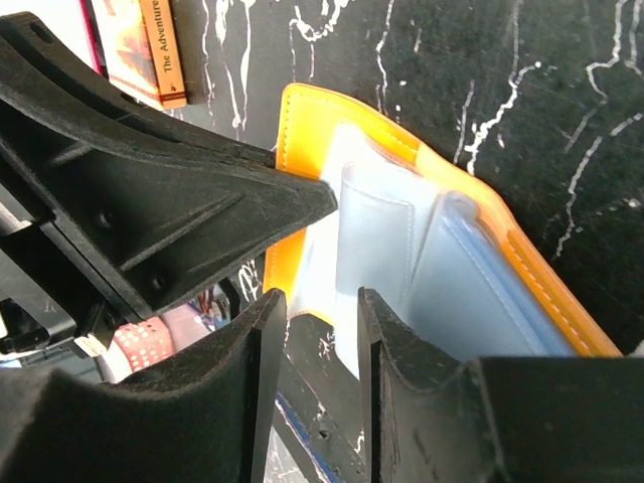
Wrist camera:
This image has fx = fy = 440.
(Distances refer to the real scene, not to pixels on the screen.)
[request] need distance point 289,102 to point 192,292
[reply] Just about 7.8 centimeters.
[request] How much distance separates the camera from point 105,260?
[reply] Roughly 14.4 centimeters from the viewpoint.
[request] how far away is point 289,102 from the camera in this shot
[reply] 15.2 centimeters, roughly.
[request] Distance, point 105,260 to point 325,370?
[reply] approx 14.0 centimeters
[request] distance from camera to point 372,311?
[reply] The depth is 11.5 centimeters.
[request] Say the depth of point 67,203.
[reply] 13.6 centimeters, roughly.
